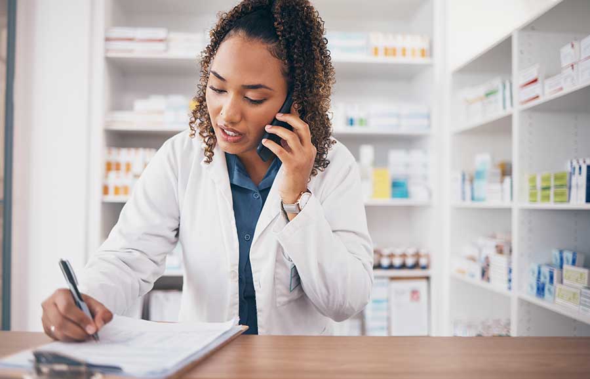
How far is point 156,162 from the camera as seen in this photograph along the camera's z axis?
144cm

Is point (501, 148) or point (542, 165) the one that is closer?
point (542, 165)

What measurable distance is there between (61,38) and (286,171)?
2414 millimetres

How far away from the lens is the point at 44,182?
9.75 ft

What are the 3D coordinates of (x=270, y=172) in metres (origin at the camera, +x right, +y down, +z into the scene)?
(-0.07, -0.05, 1.47)

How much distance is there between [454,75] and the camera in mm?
3123

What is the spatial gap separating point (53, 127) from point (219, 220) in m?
2.06

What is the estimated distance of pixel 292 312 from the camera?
54.9 inches

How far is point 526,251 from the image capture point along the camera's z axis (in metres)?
2.33

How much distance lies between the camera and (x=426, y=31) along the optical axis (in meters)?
3.31

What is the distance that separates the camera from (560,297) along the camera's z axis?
2080mm

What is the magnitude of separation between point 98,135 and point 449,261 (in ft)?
7.65

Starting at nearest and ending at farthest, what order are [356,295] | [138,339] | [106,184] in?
[138,339] → [356,295] → [106,184]

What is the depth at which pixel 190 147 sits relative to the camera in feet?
4.92

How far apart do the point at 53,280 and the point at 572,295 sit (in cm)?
279

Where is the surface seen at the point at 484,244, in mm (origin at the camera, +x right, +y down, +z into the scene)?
(1113, 324, 2855)

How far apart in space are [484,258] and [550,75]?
3.50 ft

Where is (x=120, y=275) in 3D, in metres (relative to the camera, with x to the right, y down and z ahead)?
(-0.43, 0.21, 1.19)

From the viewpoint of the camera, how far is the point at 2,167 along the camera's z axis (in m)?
2.95

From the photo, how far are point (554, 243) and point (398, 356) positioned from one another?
1841 mm

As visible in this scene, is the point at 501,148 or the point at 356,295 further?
the point at 501,148

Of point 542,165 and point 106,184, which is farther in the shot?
point 106,184

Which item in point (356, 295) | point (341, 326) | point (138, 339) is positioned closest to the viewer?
point (138, 339)
